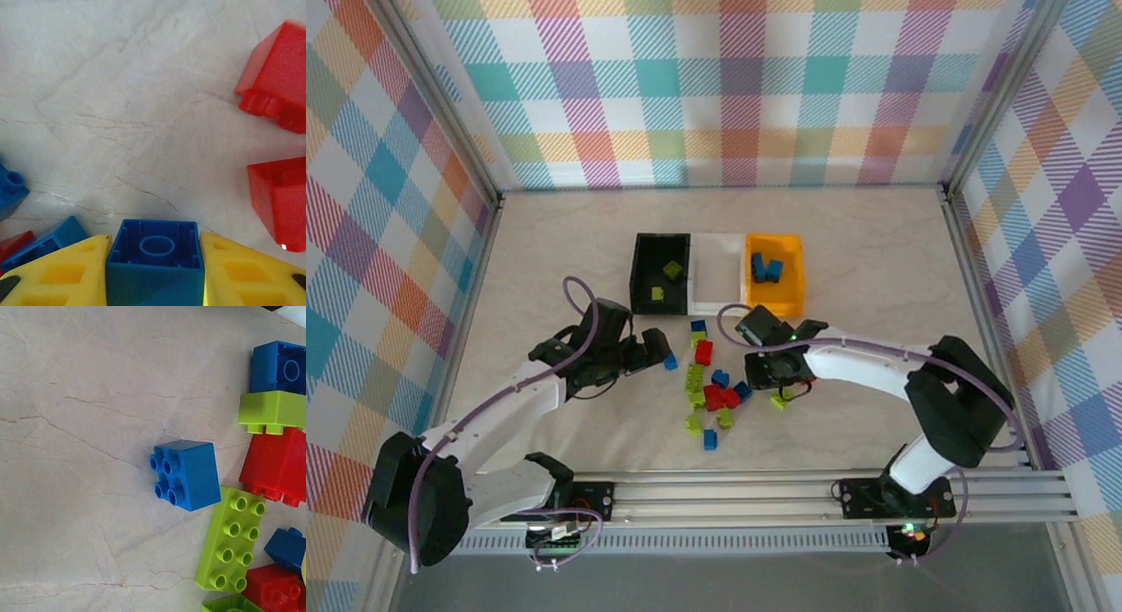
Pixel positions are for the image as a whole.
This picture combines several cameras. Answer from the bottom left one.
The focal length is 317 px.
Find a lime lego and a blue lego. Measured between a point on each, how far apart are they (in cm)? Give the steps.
Lime lego: at (234, 538), depth: about 19.4 cm
Blue lego: at (281, 366), depth: about 19.0 cm
Difference in the image plane: about 10.9 cm
Depth difference = 19.4 - 19.0 = 0.4 cm
Straight-line distance = sqrt(difference in the image plane^2 + depth difference^2) = sqrt(10.9^2 + 0.4^2) = 10.9 cm
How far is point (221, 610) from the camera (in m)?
0.200
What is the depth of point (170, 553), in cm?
18.9
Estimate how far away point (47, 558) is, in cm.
16.0
